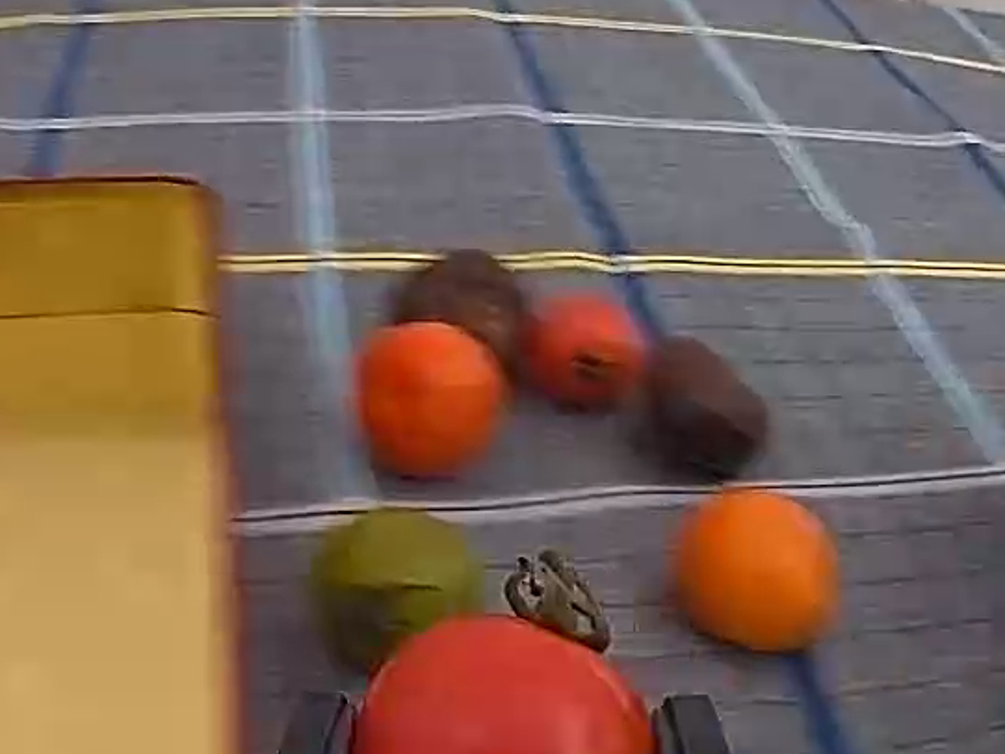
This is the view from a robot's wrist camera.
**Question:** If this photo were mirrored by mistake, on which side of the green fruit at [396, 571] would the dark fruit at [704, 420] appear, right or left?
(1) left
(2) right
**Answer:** (1) left

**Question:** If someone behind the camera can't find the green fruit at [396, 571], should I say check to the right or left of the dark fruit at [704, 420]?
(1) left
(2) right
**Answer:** (1) left

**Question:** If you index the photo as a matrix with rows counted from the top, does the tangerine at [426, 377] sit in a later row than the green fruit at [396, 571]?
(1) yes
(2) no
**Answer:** (2) no

